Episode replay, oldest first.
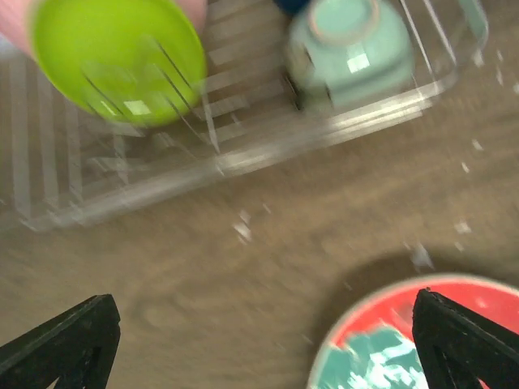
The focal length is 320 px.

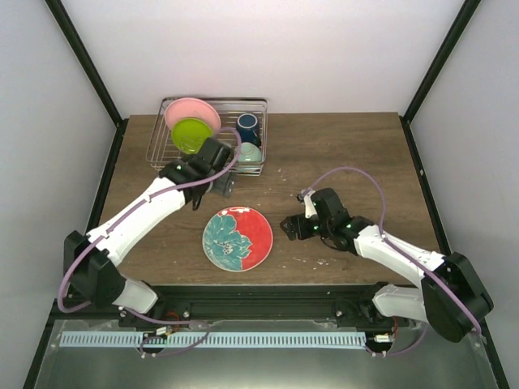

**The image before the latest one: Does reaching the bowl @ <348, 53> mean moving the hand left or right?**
right

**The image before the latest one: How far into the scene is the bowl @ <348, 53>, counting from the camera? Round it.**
about 24 cm

